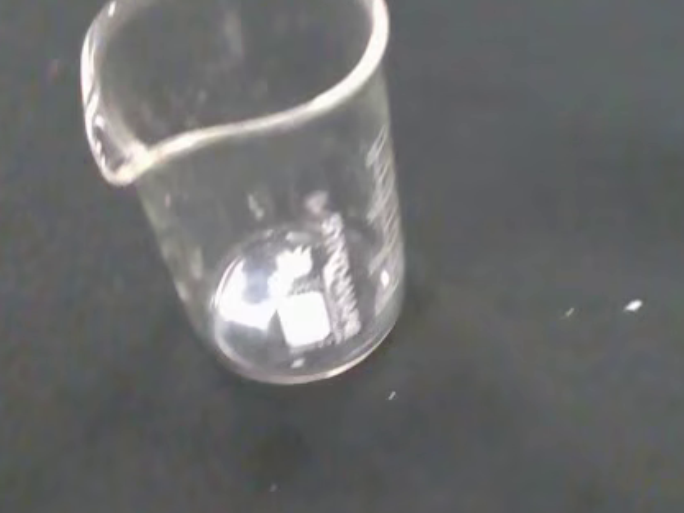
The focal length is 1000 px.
> Which is nearer in depth, pixel [45, 63] or pixel [676, 215]? Reply in plain English.
In this photo, of pixel [45, 63] and pixel [676, 215], the one closer to the camera is pixel [676, 215].
> Can you measure pixel [497, 281] to pixel [676, 215]? Reply in plain English.
The 3D distance between pixel [497, 281] and pixel [676, 215] comes to 0.059 m.
> please estimate depth for pixel [360, 374]
Reply in plain English.
Pixel [360, 374] has a depth from the camera of 0.275 m.
> Can you tell if pixel [220, 320] is more than 0.4 m away from the camera? (Y/N)
N.
> Let me know the depth of pixel [476, 349]. Reply in plain English.
Seen from the camera, pixel [476, 349] lies at a depth of 0.277 m.
> Is pixel [109, 494] less than 0.1 m from the camera? (Y/N)
N.
> Camera-to-pixel [497, 281] range? Reply in plain English.
In this image, the depth of pixel [497, 281] is roughly 0.291 m.
